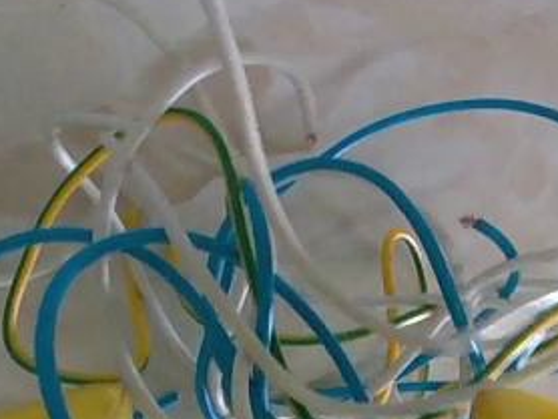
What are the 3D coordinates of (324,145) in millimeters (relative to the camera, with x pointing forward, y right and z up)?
(152, 9, 13)

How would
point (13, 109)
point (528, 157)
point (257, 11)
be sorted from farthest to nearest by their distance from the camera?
point (528, 157), point (257, 11), point (13, 109)

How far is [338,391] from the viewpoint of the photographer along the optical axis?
142mm

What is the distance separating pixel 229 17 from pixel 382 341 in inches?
2.66

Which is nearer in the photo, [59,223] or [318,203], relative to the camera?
[59,223]

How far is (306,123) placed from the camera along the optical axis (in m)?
0.151

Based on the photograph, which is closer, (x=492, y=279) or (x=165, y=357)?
(x=165, y=357)

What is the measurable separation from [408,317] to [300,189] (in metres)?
0.032

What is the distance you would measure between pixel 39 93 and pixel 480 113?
9.2cm

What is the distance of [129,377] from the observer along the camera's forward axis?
0.126m

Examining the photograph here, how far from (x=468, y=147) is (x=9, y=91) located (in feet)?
0.305

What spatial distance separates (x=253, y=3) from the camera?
5.82 inches

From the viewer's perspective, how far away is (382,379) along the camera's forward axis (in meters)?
0.140

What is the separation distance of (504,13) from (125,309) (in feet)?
0.349

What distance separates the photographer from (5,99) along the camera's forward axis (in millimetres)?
127

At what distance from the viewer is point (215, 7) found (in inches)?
5.69

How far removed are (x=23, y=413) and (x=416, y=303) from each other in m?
0.084

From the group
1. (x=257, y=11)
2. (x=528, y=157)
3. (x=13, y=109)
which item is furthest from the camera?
(x=528, y=157)

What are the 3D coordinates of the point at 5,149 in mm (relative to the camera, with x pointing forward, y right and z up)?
(127, -44, 10)

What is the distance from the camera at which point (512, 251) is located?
6.56 inches

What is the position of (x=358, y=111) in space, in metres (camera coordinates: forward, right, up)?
(0.156, 0.016, 0.020)

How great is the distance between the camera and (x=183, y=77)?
0.141 m

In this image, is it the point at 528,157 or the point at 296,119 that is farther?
the point at 528,157
